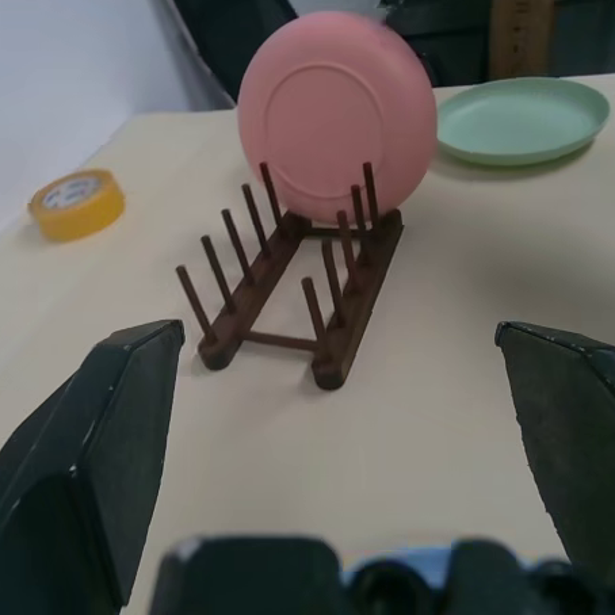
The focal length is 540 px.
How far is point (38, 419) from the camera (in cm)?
6.6
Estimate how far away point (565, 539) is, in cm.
8.0
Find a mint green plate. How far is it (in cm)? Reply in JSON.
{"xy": [520, 121], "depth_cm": 60.0}
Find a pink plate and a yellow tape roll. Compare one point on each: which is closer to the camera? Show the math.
Pink plate: pixel (336, 96), depth ≈ 44.6 cm
Yellow tape roll: pixel (80, 202), depth ≈ 60.6 cm
Depths: 44.6 < 60.6
Answer: pink plate
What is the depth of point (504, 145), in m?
0.570
